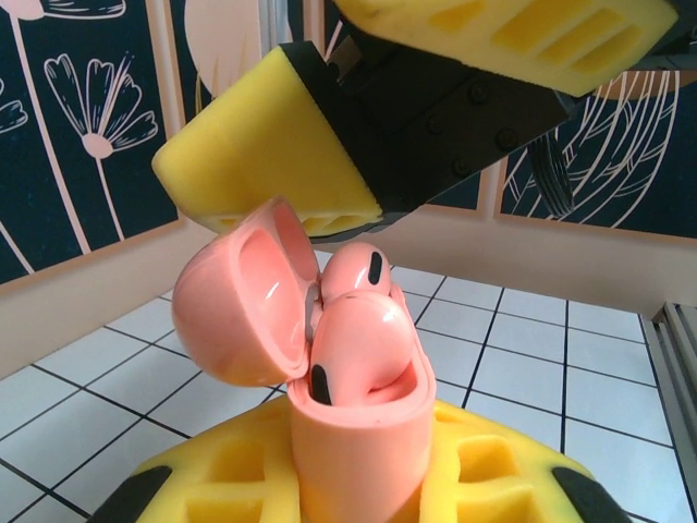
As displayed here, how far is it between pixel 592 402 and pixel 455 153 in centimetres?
46.4

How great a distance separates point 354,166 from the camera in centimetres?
12.5

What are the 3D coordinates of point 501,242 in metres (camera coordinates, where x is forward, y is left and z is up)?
(0.775, -0.280, 0.039)

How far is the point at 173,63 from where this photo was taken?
0.646 metres

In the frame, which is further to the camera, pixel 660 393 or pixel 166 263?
pixel 166 263

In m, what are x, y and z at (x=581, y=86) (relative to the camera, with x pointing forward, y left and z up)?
(0.079, -0.043, 0.033)

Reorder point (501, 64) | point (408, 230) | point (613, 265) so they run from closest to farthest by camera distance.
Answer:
point (501, 64)
point (613, 265)
point (408, 230)

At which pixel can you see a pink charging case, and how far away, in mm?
(349, 469), 55 mm

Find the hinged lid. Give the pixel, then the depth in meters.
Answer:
[235, 304], 0.051 meters

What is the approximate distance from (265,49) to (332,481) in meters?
0.890

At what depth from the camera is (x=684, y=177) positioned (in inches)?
24.63

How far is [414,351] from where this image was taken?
70 mm

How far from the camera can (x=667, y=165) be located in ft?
2.066

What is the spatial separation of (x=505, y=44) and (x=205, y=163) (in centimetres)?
6.3

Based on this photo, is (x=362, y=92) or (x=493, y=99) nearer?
(x=493, y=99)

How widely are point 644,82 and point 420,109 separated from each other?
0.660 meters

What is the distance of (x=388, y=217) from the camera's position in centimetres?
13.4

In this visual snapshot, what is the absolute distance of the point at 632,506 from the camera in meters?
0.362

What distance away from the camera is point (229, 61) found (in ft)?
2.452
